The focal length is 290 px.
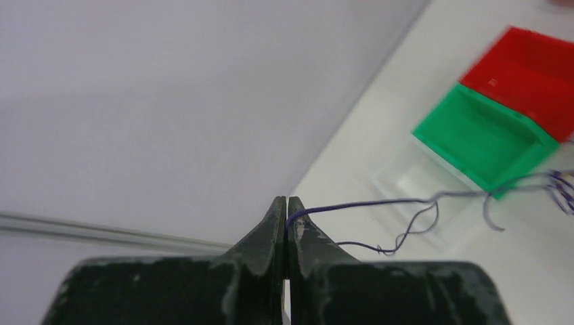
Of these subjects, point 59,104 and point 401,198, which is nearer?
point 59,104

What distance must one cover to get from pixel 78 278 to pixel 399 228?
627mm

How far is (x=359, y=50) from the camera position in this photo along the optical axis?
734 millimetres

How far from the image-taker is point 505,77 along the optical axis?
1.780 feet

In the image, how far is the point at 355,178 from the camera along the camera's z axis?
707 mm

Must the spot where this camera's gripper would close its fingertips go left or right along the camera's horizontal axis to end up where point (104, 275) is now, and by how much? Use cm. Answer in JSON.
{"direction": "left", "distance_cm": 1.9}

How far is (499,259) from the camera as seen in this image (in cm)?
47.1

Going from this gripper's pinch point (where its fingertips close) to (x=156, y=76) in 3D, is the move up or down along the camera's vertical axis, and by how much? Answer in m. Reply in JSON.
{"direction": "up", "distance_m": 0.180}

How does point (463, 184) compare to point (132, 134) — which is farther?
point (132, 134)

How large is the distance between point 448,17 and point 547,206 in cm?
45.6

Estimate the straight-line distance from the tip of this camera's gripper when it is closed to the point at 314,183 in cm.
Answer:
64.7

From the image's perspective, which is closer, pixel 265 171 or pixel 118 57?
pixel 118 57

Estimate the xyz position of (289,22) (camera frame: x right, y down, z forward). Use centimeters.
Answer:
(-0.5, -29.5, 61.1)

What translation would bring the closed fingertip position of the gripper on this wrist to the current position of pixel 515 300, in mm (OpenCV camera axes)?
(345, 192, 294)

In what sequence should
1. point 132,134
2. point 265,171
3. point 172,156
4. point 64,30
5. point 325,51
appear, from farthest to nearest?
point 265,171 → point 325,51 → point 172,156 → point 132,134 → point 64,30

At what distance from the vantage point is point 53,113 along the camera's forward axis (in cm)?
49.4

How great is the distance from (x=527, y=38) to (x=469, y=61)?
125 millimetres

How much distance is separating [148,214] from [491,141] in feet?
2.42

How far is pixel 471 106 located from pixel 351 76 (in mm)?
304

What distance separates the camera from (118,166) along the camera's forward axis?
0.59 metres

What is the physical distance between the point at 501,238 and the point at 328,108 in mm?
479

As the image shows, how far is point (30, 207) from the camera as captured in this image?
1.810ft

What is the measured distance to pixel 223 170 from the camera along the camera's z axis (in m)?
0.73

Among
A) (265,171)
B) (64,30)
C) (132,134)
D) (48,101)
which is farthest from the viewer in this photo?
(265,171)

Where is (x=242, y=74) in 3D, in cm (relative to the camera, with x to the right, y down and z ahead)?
(-10.4, -19.0, 62.2)

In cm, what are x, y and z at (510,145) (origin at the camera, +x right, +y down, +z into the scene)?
(38.3, -3.1, 50.6)

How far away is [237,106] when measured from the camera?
0.66 m
